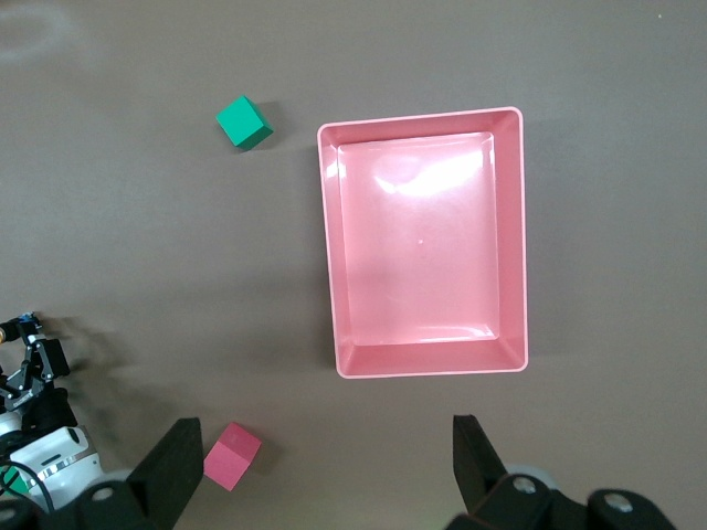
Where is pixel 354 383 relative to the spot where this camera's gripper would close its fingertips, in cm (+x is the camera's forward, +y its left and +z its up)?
(49.6, -0.8, -12.1)

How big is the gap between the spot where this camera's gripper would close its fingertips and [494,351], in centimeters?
47.4

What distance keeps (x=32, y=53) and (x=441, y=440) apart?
0.847 m

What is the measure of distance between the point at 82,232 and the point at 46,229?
59mm

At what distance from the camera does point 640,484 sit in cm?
64.3

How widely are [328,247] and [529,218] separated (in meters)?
0.290

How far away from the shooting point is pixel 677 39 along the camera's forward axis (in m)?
0.552

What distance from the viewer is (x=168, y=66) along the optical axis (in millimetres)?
614

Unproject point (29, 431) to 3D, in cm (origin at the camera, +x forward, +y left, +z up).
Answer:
(54.1, 41.7, -21.0)

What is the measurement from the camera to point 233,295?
25.85 inches

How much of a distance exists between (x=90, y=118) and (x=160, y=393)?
1.445ft

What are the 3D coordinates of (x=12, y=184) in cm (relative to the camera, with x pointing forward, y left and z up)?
(66.0, 53.5, 12.8)

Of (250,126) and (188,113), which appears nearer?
(250,126)

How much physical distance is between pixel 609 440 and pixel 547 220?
347 millimetres

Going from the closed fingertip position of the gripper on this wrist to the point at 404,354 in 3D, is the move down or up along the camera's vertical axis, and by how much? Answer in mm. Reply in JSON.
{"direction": "down", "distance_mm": 65}

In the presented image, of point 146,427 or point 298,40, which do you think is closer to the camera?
point 298,40

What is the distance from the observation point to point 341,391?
66.4 centimetres

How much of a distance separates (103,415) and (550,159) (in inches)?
31.71

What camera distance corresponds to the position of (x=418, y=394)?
2.143 ft

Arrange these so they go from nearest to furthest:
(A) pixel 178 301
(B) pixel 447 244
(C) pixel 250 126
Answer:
(C) pixel 250 126
(B) pixel 447 244
(A) pixel 178 301

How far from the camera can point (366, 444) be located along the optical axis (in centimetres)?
67.3

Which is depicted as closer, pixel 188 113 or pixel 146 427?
pixel 188 113

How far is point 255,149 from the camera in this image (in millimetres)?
622

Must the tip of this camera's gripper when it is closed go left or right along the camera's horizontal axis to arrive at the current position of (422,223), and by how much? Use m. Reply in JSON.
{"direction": "right", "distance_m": 0.106}

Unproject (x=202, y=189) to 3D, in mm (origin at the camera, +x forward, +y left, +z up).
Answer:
(637, 229, 116)

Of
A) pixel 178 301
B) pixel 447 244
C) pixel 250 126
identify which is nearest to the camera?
pixel 250 126

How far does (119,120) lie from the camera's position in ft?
2.073
